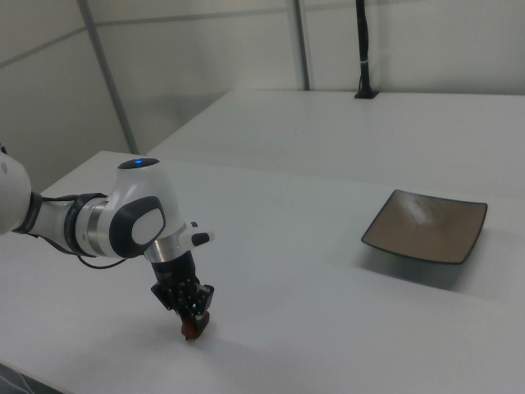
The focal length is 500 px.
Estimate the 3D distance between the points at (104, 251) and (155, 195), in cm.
12.1
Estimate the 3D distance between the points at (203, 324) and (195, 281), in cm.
9.9
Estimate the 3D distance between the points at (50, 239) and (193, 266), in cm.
25.3
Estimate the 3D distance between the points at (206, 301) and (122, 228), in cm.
24.5
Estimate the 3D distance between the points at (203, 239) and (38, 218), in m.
0.275
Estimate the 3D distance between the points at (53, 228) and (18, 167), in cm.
20.3
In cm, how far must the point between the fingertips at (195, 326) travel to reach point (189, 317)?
2.2
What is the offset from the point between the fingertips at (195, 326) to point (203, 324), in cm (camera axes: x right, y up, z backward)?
1.7, 0.9, 2.2
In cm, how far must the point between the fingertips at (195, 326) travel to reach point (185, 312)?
3.5
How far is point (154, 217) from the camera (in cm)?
79.8
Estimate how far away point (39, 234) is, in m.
0.770
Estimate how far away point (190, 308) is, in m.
0.947
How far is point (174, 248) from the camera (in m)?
0.869
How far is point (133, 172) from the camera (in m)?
0.802
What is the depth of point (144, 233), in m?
0.781
